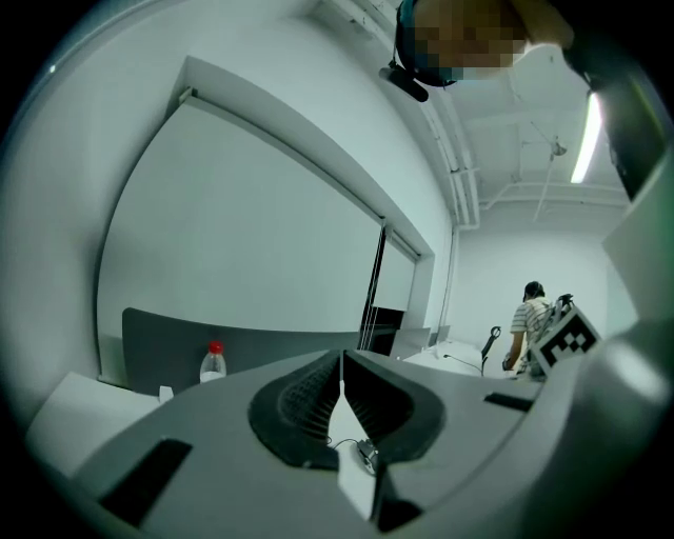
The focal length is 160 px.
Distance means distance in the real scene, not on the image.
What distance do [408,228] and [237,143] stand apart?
1.17m

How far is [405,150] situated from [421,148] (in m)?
0.50

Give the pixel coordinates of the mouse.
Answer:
(368, 453)

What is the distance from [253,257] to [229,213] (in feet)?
0.59

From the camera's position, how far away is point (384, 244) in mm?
1171

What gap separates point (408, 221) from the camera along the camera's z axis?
41.31 inches

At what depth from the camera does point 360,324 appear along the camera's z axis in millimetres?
975

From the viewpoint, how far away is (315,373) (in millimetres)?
77

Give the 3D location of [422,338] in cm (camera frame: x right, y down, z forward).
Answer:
(75.8, 61.3, 124.7)

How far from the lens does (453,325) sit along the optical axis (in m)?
2.11

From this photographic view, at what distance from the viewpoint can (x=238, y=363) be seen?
0.36 metres

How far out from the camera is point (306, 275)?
0.70 m

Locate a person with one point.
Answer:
(526, 315)

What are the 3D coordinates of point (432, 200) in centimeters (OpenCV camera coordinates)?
(98.2, -71.7, 142.6)

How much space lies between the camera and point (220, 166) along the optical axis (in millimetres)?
423

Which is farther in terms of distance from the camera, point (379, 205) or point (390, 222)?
point (390, 222)

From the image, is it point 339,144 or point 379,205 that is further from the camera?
point 379,205

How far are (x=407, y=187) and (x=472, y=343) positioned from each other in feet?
8.14

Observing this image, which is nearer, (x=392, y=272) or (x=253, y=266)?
(x=253, y=266)
